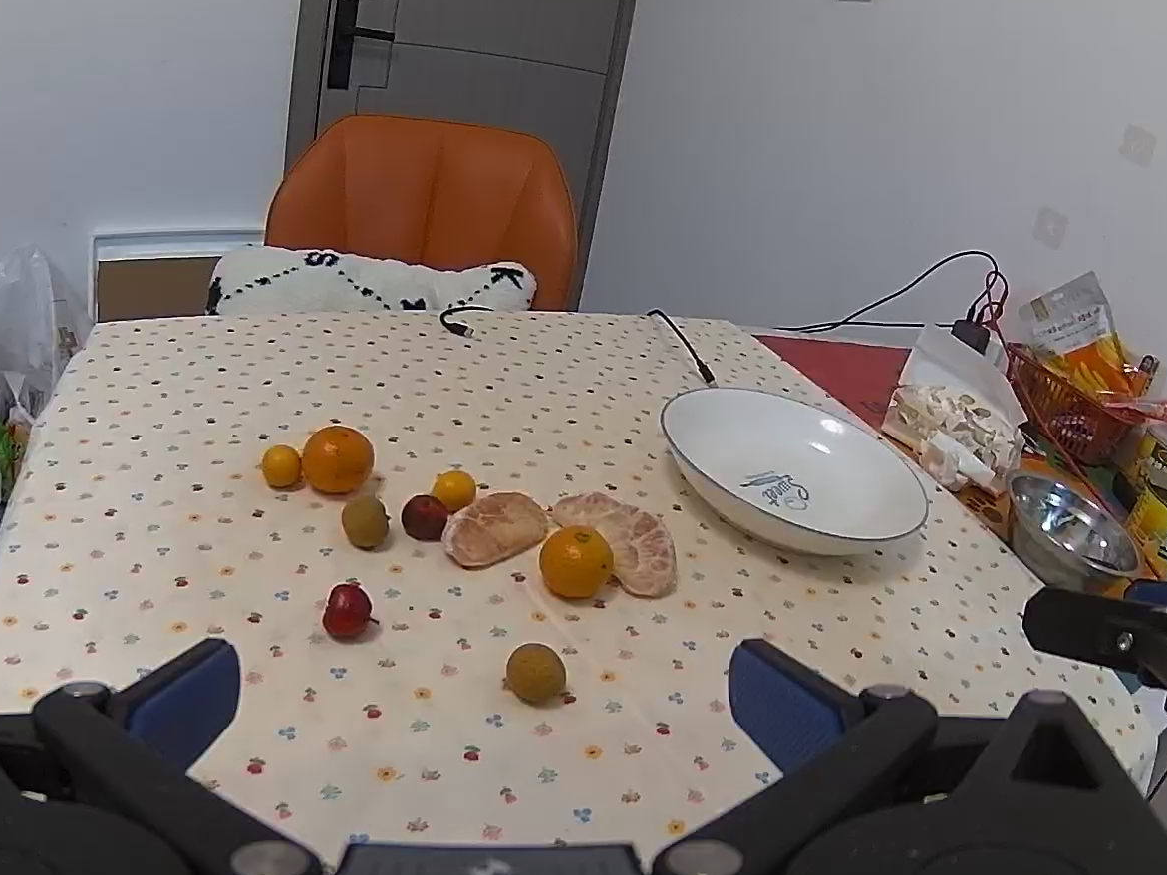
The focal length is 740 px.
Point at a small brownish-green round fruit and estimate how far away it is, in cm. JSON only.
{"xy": [537, 678], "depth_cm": 31.8}
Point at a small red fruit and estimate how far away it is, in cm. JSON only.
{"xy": [349, 611], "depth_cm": 33.6}
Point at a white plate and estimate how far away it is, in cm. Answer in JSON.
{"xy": [797, 475], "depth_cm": 54.1}
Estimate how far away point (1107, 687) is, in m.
0.364
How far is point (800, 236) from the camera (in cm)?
134.6
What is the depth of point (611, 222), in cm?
200.7
